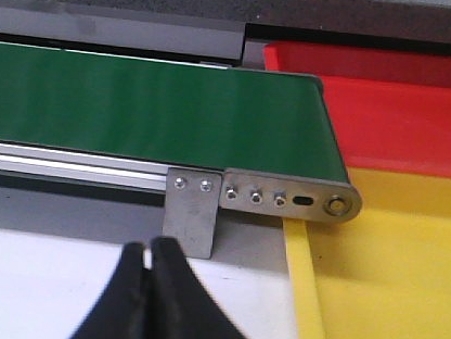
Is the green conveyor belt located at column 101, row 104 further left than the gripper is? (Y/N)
Y.
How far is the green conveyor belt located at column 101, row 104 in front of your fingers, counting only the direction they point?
Still 0.265 m.
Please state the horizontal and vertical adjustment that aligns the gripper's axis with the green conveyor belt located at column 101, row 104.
It's 0.033 m left and 0.040 m down.
